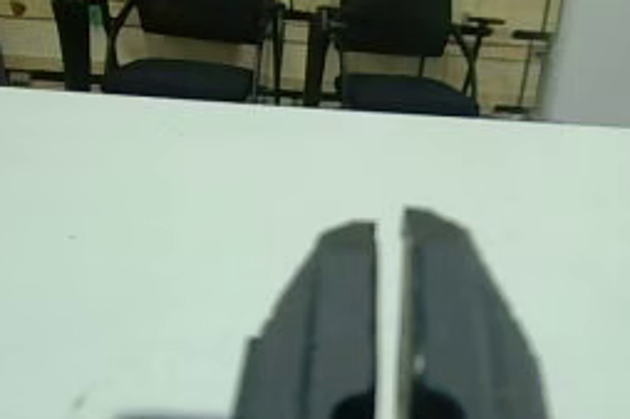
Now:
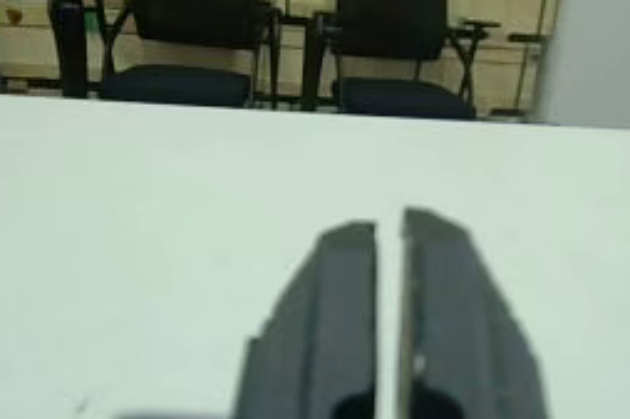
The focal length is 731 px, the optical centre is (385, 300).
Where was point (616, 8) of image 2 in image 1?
[621, 6]
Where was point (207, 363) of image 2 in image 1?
[206, 359]
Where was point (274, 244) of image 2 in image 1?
[274, 240]
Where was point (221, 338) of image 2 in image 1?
[221, 335]
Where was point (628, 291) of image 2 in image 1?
out of view
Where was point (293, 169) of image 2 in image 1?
[295, 165]
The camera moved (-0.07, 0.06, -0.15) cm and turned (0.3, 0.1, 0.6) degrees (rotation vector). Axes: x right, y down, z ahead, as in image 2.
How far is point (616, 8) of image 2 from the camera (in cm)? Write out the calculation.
In image 1: (621, 6)
Lens distortion: small
Without the rotation = (621, 6) rotated by (-0.3, -0.1, -0.6) degrees = (616, 8)
Parallax in x = 616 - 616 = 0 px, too small to triangulate
Estimated depth ~ 289.7 cm
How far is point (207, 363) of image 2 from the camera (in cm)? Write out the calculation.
In image 1: (206, 359)
Lens distortion: small
Without the rotation = (206, 359) rotated by (-0.3, -0.1, -0.6) degrees = (205, 365)
Parallax in x = 205 - 207 = -2 px, too small to triangulate
Estimated depth ~ 28.4 cm
